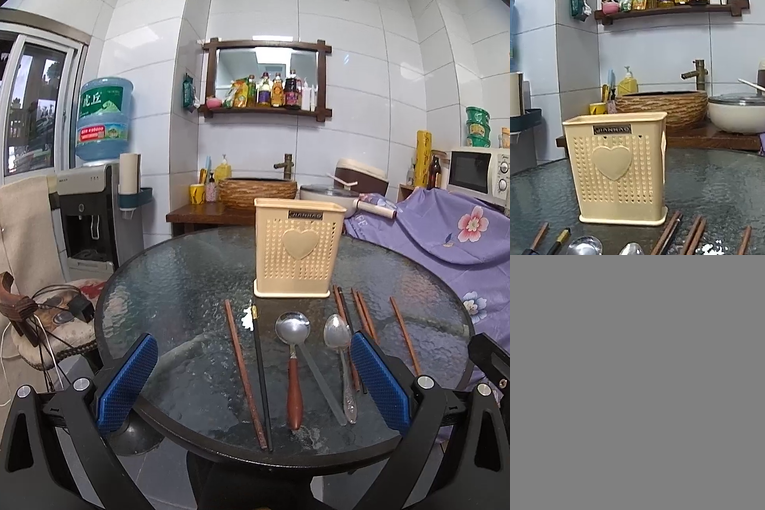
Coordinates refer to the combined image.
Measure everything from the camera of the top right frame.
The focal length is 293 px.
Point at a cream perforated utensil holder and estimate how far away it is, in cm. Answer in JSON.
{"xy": [619, 175], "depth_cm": 40.9}
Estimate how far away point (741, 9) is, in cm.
122.2
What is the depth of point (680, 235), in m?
0.397
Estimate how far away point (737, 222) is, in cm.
42.0
